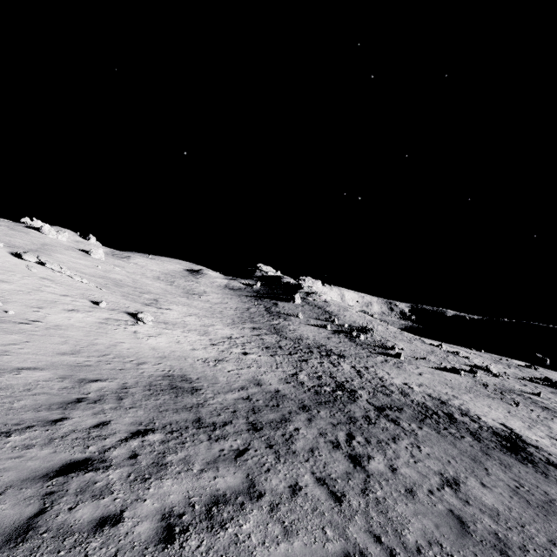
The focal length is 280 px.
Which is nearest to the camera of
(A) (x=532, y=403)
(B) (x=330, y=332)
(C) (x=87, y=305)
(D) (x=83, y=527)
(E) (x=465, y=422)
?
(D) (x=83, y=527)

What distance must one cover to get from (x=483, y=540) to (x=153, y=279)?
69.8 meters

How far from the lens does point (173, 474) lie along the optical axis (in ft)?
21.4

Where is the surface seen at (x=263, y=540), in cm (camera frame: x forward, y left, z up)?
(503, 28, -474)

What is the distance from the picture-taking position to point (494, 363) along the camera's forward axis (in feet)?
207

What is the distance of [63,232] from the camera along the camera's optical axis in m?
68.0

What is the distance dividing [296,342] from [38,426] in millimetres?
31808

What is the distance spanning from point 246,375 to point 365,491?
1213 centimetres

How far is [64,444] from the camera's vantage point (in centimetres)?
677

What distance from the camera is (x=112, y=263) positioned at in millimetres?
65750

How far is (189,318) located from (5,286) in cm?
1863

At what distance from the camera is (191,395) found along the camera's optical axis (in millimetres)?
12734

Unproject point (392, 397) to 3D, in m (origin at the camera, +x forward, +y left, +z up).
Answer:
(20.72, -8.45, -8.84)

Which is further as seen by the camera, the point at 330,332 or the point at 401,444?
the point at 330,332

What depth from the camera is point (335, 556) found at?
5012mm

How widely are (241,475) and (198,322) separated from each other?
29.3 m

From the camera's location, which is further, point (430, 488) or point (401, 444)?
point (401, 444)

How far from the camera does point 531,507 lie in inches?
328

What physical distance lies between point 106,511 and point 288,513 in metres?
3.54

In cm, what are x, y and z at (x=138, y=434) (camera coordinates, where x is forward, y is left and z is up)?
(807, 405, -453)

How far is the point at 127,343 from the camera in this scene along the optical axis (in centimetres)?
1814

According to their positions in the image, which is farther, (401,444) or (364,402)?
(364,402)

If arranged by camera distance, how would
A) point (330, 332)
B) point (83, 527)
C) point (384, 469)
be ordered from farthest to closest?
point (330, 332) > point (384, 469) > point (83, 527)
